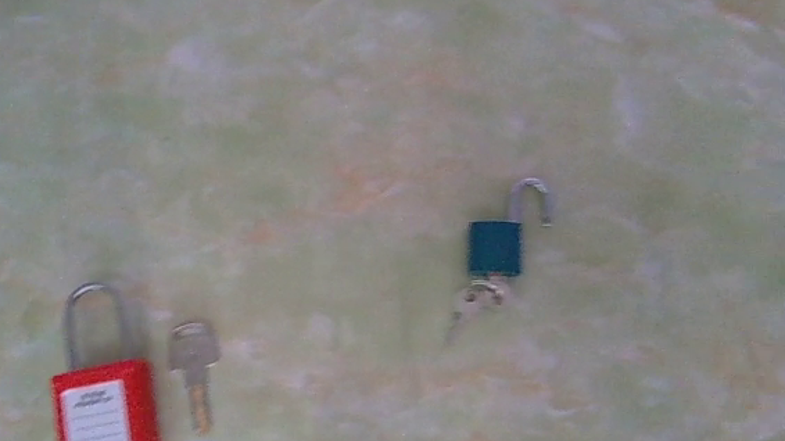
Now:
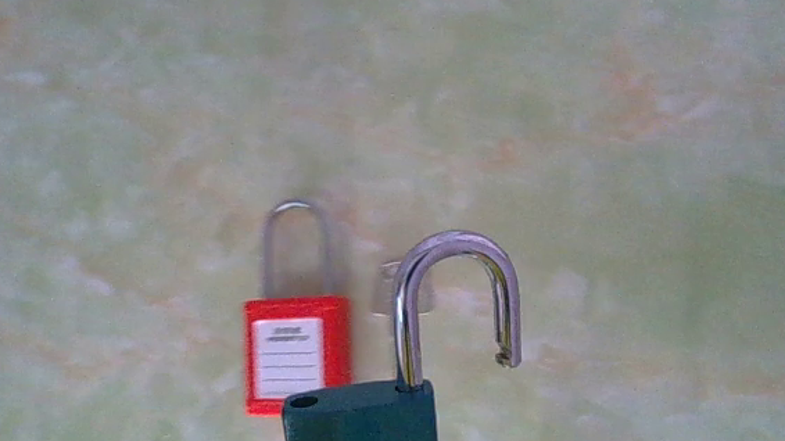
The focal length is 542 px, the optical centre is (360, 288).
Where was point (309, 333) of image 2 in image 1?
[113, 394]
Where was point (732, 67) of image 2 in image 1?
[408, 159]
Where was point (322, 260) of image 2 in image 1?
[121, 331]
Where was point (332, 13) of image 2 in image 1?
[112, 127]
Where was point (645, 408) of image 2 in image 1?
[385, 409]
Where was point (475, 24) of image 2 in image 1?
[229, 133]
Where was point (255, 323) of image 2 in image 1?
[63, 394]
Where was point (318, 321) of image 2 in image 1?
[120, 382]
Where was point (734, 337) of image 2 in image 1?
[435, 347]
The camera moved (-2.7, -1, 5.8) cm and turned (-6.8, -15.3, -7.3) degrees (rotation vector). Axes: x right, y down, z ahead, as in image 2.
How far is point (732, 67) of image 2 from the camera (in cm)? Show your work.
In image 1: (408, 159)
Lens distortion: small
Corrected for the turn = (408, 159) rotated by (6.8, 15.3, 7.3) degrees = (589, 95)
Parallax in x = 589 - 732 = -143 px
Pixels from centre = 589 - 360 = 229 px
Depth = (focal length * move right - pixels from centre * move ahead) / parallax = (542 * (-2.7) - 229 * 5.8) / (-143) = (-1463.4 - 1328.2) / (-143) = -2791.6 / (-143) = 19.5 cm
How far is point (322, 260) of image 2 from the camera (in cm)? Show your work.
In image 1: (121, 331)
Lens distortion: small
Corrected for the turn = (121, 331) rotated by (6.8, 15.3, 7.3) degrees = (280, 246)
Parallax in x = 280 - 322 = -42 px
Pixels from centre = 280 - 360 = -80 px
Depth = (focal length * move right - pixels from centre * move ahead) / parallax = (542 * (-2.7) - (-80) * 5.8) / (-42) = (-1463.4 - (-464)) / (-42) = -999.4 / (-42) = 23.8 cm
